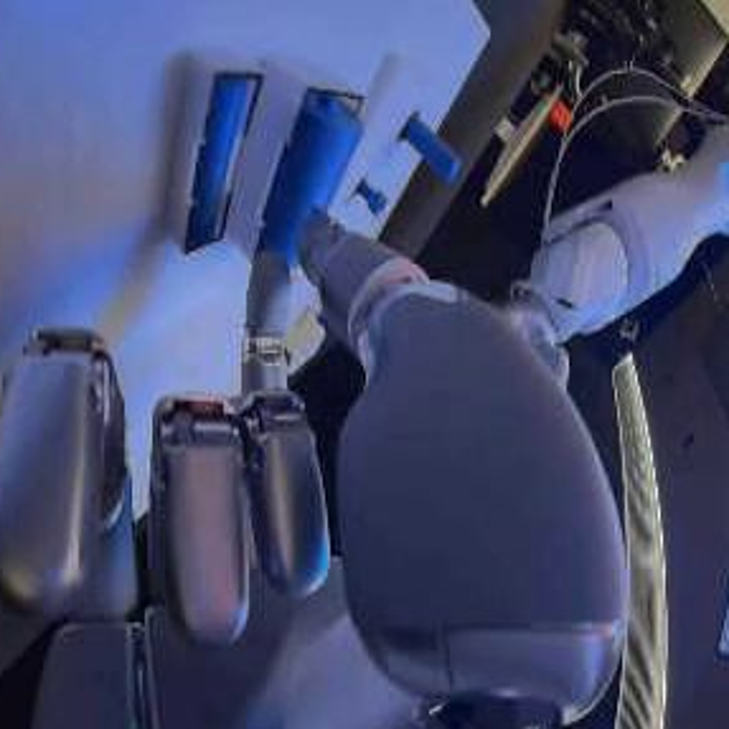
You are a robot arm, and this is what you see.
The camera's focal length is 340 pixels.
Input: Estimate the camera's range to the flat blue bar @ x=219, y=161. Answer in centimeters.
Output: ~9.7 centimeters.
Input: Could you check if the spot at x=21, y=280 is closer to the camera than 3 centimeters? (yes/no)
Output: No.
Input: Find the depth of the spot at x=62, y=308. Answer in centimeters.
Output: ~8.5 centimeters.
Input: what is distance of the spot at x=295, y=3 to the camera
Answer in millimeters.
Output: ~90 millimeters.
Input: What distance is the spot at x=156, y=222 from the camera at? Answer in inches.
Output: ~4.1 inches.
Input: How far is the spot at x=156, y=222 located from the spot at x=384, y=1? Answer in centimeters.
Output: ~12.6 centimeters.
